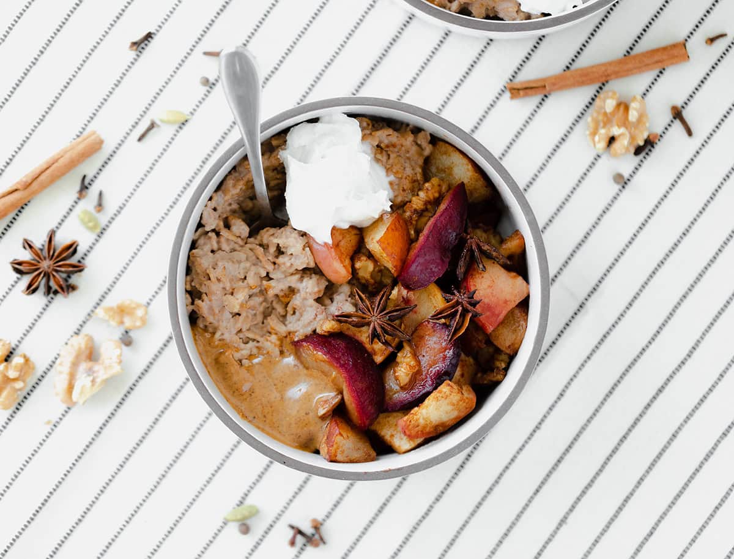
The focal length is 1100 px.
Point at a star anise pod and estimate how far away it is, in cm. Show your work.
Pixel: (377, 317)
Edge pixels: (340, 313), (410, 337)
Size in the image = sqrt((410 - 340)^2 + (337 - 313)^2) = 74 px
True size ≈ 3.0 cm
Depth = focal length * true size / size in the image = 1100 * 3.0 / 74 = 44.6 cm
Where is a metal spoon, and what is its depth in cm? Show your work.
Pixel: (249, 124)
Edge pixels: (234, 48), (269, 225)
Size in the image = sqrt((269 - 234)^2 + (225 - 48)^2) = 180 px
True size ≈ 6.7 cm
Depth = focal length * true size / size in the image = 1100 * 6.7 / 180 = 40.9 cm
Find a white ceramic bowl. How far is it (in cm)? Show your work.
Pixel: (509, 223)
Edge pixels: (171, 320), (547, 279)
Size in the image = sqrt((547 - 171)^2 + (320 - 279)^2) = 378 px
True size ≈ 14.9 cm
Depth = focal length * true size / size in the image = 1100 * 14.9 / 378 = 43.4 cm
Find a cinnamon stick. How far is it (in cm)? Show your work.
Pixel: (602, 72)
Edge pixels: (510, 92), (686, 51)
Size in the image = sqrt((686 - 510)^2 + (92 - 51)^2) = 181 px
True size ≈ 8.1 cm
Depth = focal length * true size / size in the image = 1100 * 8.1 / 181 = 49.2 cm
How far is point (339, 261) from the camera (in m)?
0.449
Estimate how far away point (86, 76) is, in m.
0.491
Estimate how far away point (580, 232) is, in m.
0.499
